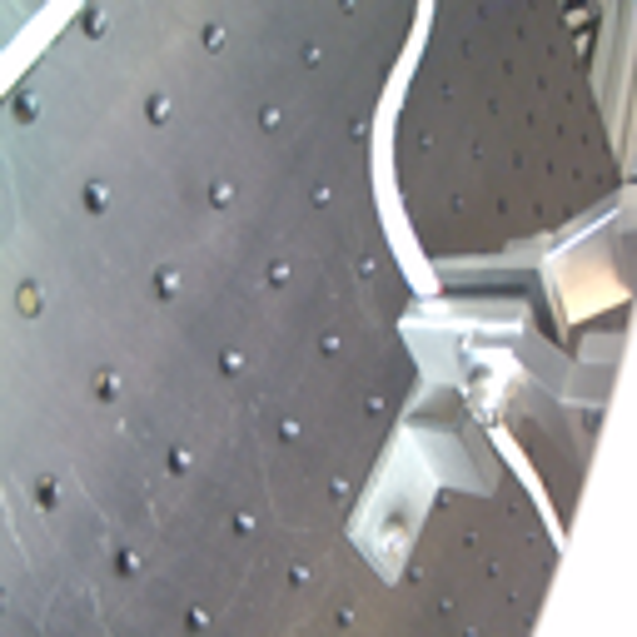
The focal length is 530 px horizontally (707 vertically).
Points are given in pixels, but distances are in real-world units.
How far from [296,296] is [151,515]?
0.063 meters

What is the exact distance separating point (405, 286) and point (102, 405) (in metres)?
0.108

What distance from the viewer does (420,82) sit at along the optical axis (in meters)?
0.193

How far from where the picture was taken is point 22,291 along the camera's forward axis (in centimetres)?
11.4

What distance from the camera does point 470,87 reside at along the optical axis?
21.3 cm

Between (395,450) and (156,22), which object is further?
(395,450)

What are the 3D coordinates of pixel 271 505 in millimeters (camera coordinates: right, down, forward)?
(-13, 40, 152)

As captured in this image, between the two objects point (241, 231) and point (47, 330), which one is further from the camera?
point (241, 231)

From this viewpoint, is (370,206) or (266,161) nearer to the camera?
(266,161)

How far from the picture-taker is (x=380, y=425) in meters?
0.178

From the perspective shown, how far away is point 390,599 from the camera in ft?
0.596

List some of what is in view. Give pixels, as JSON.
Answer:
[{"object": "grey bracket", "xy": [460, 375]}]

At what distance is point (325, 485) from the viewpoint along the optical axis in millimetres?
164

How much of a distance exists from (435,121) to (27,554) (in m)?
0.176

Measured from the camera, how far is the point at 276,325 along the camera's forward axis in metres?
0.153

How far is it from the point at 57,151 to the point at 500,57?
197mm

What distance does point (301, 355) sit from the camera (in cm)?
15.9

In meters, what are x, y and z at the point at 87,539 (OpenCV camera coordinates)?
(-0.056, 0.040, 0.119)
